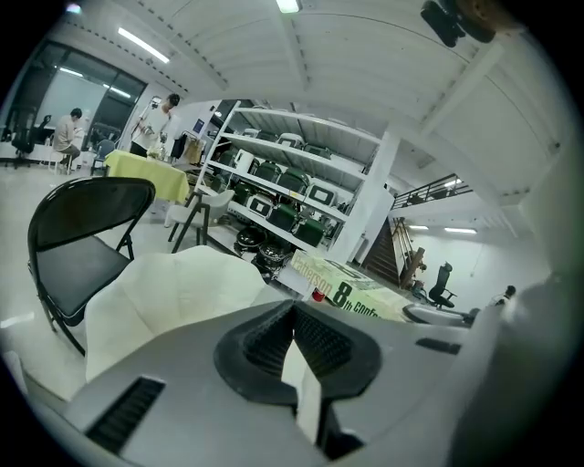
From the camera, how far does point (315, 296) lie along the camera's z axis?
5.380 feet

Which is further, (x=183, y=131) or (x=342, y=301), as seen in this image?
(x=183, y=131)

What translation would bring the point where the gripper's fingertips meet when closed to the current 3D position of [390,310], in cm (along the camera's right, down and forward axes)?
(11.2, 4.0, 2.2)

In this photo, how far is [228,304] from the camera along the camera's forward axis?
1.948ft

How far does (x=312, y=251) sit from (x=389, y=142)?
5.866 ft

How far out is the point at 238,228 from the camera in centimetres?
219.2

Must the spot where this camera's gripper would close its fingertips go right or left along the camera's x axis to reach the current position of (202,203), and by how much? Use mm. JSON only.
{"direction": "left", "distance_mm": 726}

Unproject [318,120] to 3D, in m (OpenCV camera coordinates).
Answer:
(0.295, -1.212, 1.216)

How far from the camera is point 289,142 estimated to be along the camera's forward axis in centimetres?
145.4

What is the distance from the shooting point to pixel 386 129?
55.53 inches

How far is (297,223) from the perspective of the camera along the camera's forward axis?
1.48 metres

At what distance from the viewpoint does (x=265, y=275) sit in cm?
119.6

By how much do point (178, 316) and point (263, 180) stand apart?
136.1 centimetres

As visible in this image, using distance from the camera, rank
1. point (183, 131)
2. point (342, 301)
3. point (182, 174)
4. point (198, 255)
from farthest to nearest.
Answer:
point (183, 131) > point (182, 174) > point (198, 255) > point (342, 301)

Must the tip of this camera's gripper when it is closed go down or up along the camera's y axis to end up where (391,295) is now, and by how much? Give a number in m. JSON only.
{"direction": "down", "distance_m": 0.054}

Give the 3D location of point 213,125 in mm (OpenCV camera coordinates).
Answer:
(-3087, -4400, 4292)

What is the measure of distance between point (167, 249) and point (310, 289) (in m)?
1.63

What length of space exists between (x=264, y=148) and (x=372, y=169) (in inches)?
48.91

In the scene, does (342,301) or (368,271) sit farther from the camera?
(368,271)

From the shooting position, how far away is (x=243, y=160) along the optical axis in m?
1.51

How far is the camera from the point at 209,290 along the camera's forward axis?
1.839ft

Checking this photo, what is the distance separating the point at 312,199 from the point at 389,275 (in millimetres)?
3820

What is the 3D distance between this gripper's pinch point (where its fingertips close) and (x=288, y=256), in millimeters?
1614

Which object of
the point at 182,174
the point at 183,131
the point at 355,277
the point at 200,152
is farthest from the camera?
the point at 200,152

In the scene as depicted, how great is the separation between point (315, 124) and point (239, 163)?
3.262ft

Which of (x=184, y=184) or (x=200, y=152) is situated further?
(x=200, y=152)

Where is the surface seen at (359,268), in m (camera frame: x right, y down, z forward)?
(1.798, 0.913, 3.336)
